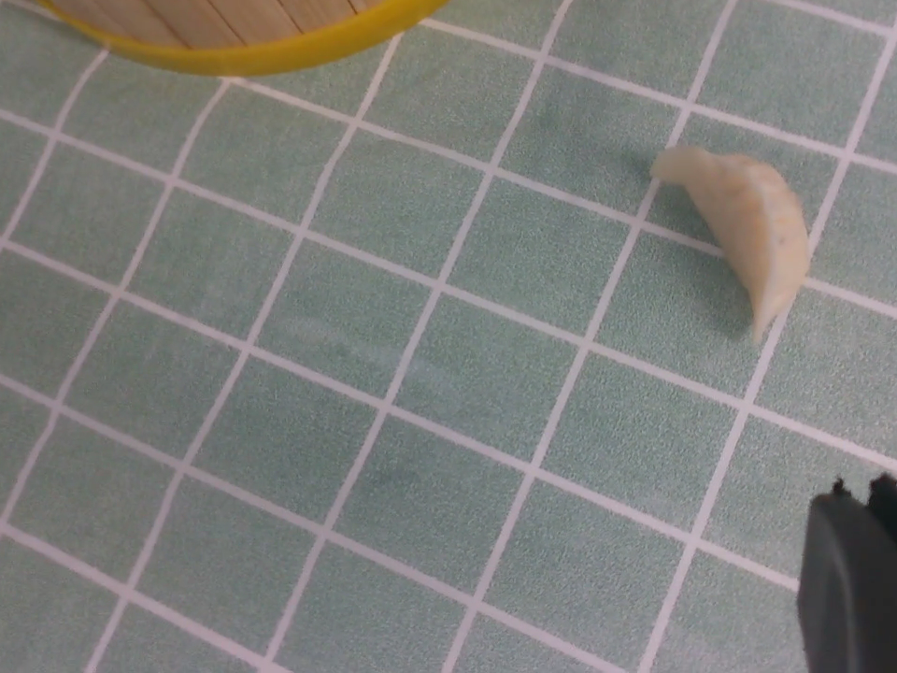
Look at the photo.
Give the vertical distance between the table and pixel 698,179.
Its height is 0.018 m.
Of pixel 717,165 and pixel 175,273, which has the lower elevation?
Pixel 175,273 is lower.
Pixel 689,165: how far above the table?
It's 0.019 m up.
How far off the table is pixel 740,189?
It's 0.025 m up.
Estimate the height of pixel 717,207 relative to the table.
Its height is 0.016 m.
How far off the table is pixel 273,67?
It's 0.000 m up.
